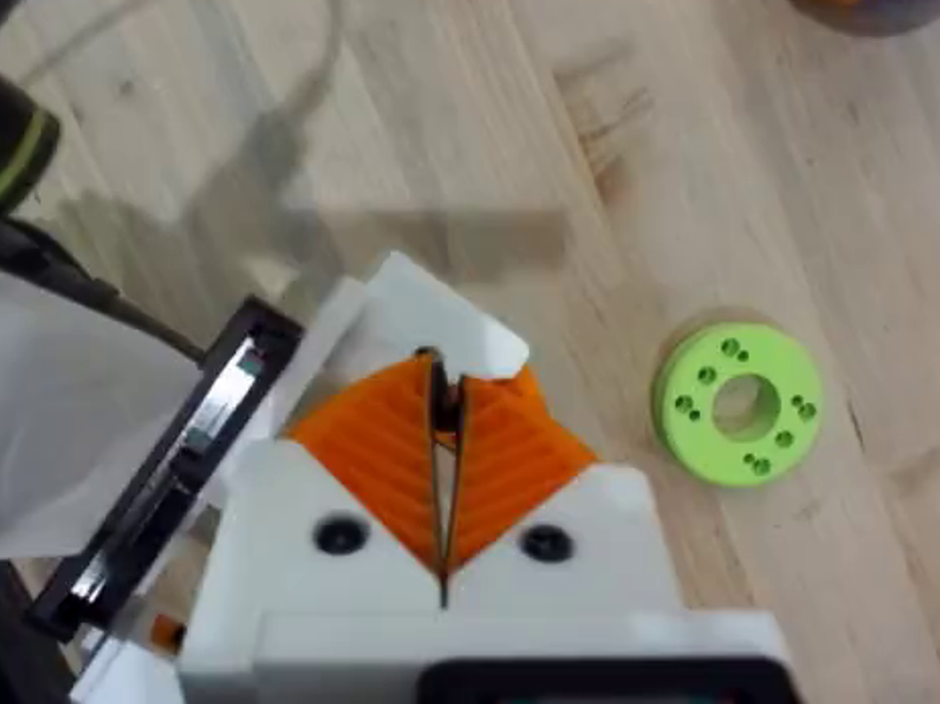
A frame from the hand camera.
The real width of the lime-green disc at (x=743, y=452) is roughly 9 cm.
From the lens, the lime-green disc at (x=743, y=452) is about 40 cm away.
